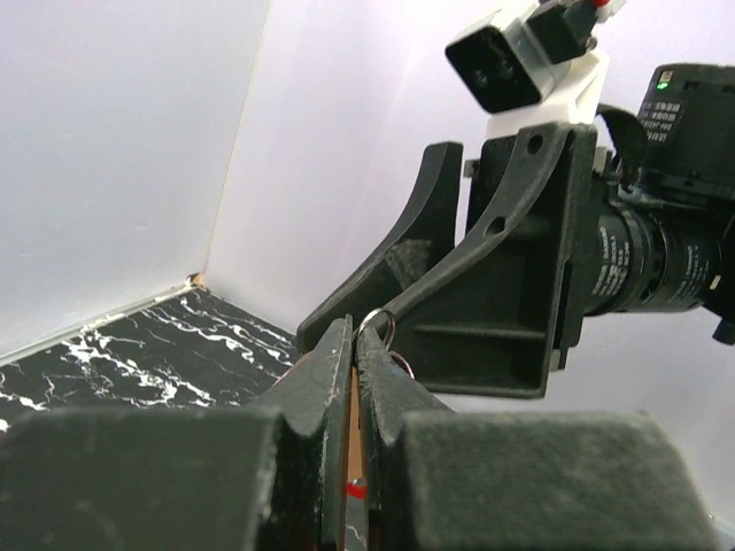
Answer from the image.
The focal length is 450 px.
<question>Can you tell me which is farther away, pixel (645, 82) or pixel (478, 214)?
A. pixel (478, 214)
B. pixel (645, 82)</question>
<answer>B</answer>
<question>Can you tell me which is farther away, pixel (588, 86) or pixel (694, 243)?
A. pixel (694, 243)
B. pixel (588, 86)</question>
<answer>A</answer>
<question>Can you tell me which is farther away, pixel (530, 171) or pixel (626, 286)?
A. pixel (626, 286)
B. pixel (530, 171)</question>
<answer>A</answer>
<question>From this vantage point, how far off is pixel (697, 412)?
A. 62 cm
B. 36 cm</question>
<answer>A</answer>
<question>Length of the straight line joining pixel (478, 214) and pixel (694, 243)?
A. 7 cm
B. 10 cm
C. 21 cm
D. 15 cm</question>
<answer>B</answer>
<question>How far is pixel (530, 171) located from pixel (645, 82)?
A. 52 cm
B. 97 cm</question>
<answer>A</answer>
